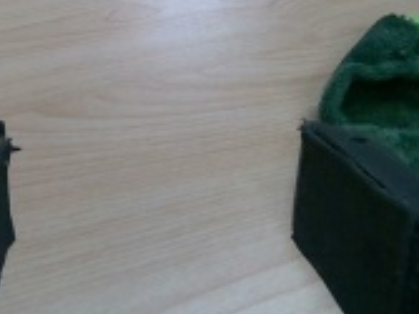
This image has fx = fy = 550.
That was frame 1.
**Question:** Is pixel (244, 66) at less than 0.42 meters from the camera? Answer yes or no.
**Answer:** Yes

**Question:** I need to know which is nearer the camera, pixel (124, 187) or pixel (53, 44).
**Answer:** pixel (124, 187)

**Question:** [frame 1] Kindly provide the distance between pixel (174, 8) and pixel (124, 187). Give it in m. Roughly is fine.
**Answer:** 0.12

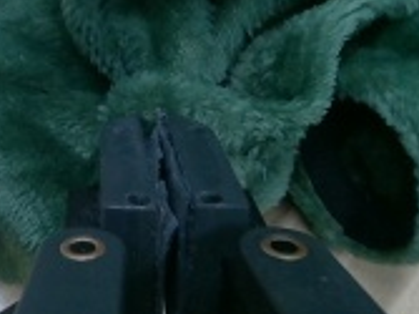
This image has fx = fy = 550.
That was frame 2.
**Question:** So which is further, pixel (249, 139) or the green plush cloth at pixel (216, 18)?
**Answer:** green plush cloth at pixel (216, 18)

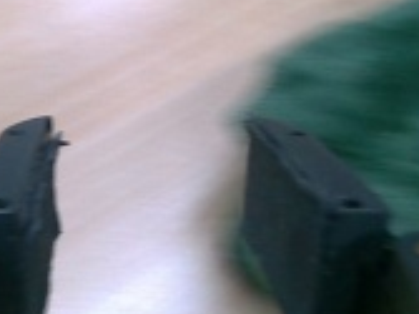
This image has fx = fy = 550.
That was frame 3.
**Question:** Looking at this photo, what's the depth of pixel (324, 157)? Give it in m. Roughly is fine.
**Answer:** 0.09

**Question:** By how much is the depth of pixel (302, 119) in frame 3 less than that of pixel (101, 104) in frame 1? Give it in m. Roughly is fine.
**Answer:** 0.08

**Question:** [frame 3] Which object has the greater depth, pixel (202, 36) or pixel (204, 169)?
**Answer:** pixel (202, 36)

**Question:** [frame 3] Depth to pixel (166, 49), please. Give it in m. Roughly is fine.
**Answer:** 0.24

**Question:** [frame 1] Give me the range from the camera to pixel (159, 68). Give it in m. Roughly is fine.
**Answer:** 0.27

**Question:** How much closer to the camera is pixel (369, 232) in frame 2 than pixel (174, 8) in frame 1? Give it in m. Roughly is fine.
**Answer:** 0.14

